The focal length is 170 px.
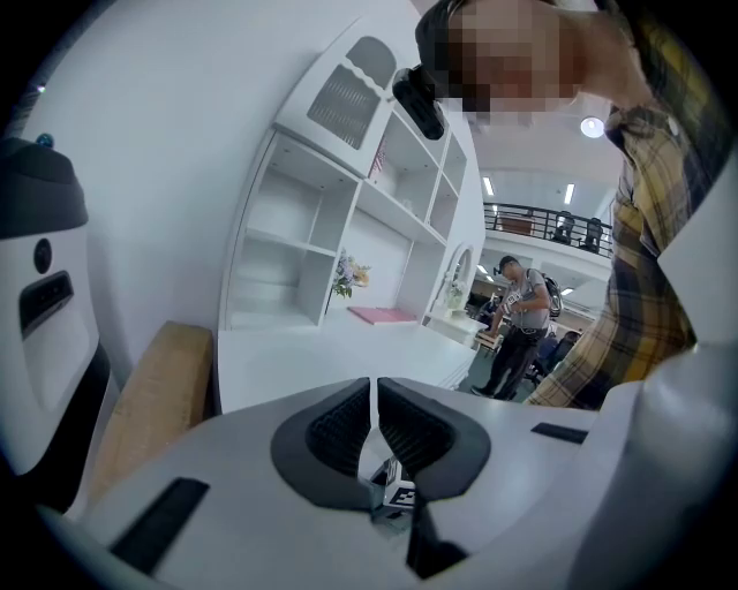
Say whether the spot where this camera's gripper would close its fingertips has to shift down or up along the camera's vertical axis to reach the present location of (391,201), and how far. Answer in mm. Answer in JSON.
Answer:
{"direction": "up", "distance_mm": 388}

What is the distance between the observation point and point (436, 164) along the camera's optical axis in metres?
0.669

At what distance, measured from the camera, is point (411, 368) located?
483 millimetres

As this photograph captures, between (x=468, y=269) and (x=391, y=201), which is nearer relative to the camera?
(x=391, y=201)

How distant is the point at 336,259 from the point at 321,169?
0.271 metres

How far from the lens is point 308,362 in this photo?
0.368 metres

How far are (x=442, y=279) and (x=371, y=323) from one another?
1148 mm

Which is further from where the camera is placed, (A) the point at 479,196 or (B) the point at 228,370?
(A) the point at 479,196

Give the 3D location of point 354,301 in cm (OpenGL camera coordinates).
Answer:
(-8.3, -3.7, -91.0)

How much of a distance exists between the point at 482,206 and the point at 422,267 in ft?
5.754

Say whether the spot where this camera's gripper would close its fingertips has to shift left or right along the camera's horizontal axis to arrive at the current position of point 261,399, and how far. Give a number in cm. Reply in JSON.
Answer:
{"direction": "left", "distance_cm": 18.3}

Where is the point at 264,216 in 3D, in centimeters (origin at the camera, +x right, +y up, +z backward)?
(-36.1, 26.8, -51.2)

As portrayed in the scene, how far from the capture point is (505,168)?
3623 mm

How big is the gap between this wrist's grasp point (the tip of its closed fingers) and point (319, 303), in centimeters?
46.2

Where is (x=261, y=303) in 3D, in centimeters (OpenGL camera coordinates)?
(-37.8, -3.3, -54.5)

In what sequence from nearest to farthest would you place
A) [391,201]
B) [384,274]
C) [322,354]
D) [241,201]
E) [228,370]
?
[228,370], [241,201], [322,354], [391,201], [384,274]

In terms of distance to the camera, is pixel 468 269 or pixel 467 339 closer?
pixel 467 339

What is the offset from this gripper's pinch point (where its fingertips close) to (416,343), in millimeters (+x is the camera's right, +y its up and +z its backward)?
(182, -151, -573)

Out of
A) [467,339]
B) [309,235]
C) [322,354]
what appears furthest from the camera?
[467,339]

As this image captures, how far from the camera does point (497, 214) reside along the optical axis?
369.2cm

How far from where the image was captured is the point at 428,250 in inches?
40.12

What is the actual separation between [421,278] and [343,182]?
0.728 m

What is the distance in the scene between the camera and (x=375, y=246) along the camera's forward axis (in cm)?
90.1

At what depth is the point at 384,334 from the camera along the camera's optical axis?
2.253 ft

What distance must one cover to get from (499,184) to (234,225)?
21.696 feet

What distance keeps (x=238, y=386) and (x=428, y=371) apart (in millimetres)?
479

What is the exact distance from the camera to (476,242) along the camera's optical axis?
206.6cm
